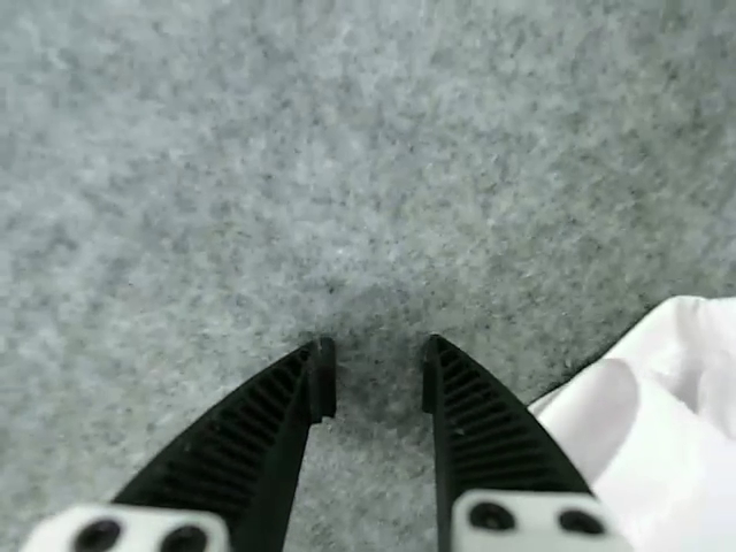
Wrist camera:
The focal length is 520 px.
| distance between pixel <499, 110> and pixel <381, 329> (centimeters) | 5.3 |
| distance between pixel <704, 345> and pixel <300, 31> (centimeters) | 11.1 |
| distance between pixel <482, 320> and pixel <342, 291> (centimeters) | 3.4 |
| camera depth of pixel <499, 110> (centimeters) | 10.7 |
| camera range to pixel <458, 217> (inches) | 4.5 |
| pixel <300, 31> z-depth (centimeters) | 9.9 |
